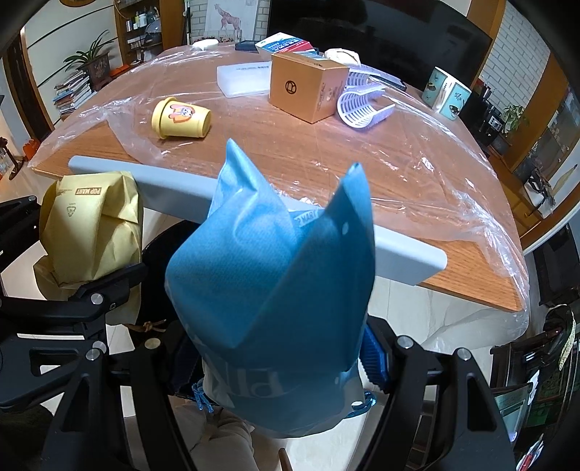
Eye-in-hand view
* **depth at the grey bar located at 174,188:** 116 mm
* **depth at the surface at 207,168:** 148 mm
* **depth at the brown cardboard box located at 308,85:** 154 mm
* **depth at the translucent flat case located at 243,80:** 193 mm
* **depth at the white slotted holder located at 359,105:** 202 mm
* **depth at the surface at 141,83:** 227 mm
